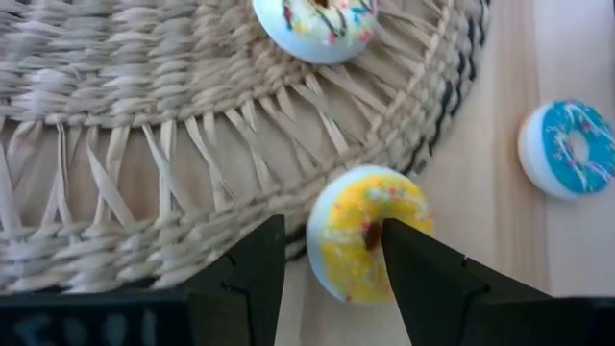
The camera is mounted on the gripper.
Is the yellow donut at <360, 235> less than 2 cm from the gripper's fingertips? yes
